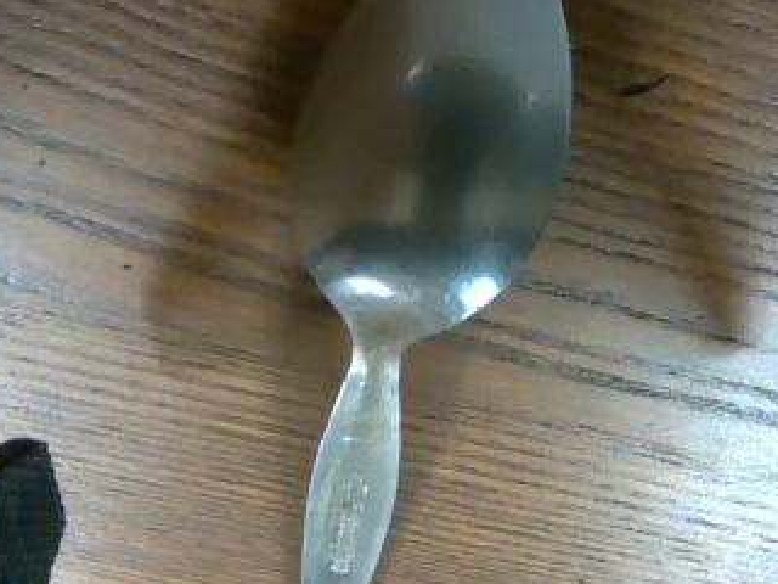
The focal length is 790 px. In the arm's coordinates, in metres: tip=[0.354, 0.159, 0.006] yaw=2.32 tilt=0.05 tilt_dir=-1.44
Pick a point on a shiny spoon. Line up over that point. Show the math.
Shiny spoon: at (431, 135)
Spot straight below the gripper: (435, 394)
Offset right in the image ≈ -0.001 m
Offset up in the image ≈ 0.043 m
Image right, in the arm's axes = (cos(yaw), sin(yaw)) = (cos(2.32), sin(2.32)) = (-0.681, 0.732)
Image up, in the arm's axes = (-sin(yaw), cos(yaw)) = (-0.732, -0.681)
Move = offset right × image right + offset up × image up = -0.001 × (-0.681, 0.732) + 0.043 × (-0.732, -0.681) = (-0.031, -0.030) m
Target = tip + move = (0.354, 0.159) + (-0.031, -0.030) = (0.323, 0.129) m
Length of the move = √((-0.031)² + (-0.030)²) = 0.043 m
Lined up already (within 0.02 m)? 0.043 ≥ 0.02, so no
